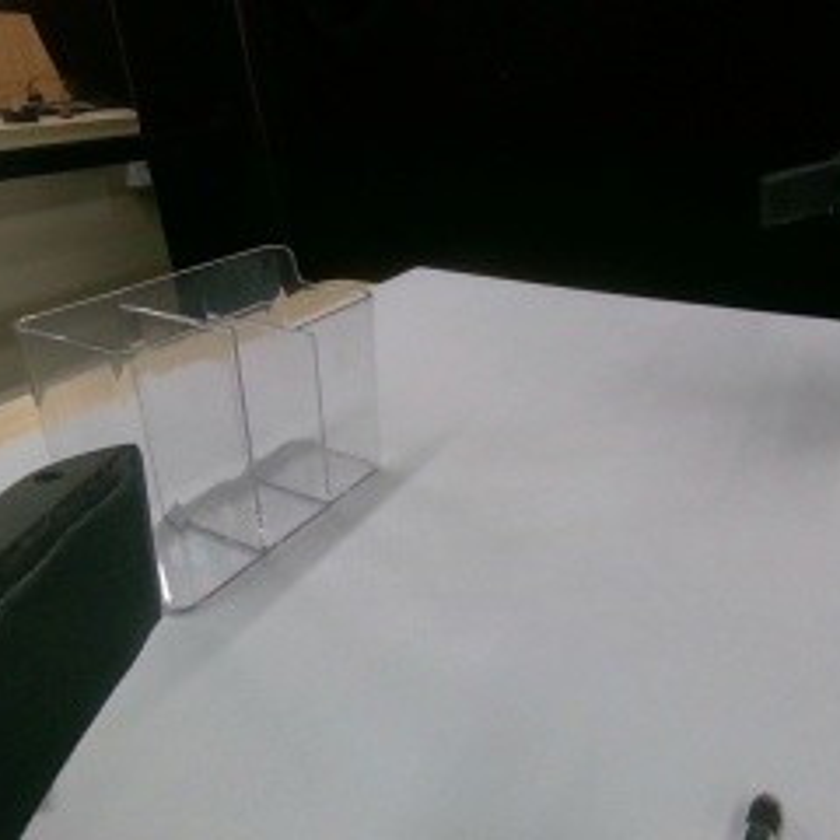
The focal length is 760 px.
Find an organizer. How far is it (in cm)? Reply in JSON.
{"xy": [208, 365], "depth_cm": 25.1}
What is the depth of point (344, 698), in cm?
23.5
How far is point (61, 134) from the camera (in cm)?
144.9
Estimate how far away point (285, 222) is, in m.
1.521
